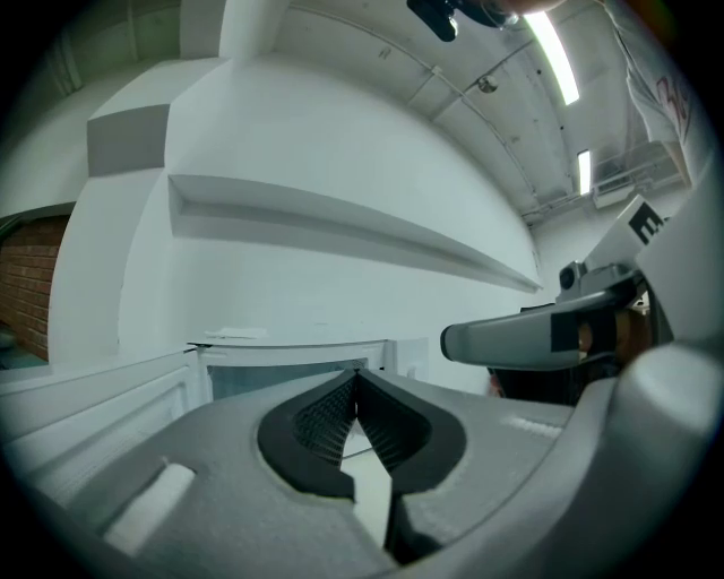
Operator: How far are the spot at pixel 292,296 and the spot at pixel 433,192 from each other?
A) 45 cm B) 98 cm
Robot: B)
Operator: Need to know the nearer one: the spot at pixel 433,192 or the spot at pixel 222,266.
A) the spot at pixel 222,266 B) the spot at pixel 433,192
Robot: A)
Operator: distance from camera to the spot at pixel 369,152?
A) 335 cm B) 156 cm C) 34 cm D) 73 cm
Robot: D)
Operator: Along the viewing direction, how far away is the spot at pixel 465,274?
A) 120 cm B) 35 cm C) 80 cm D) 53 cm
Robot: A)
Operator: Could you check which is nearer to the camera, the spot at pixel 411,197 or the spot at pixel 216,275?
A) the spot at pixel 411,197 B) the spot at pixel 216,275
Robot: B)
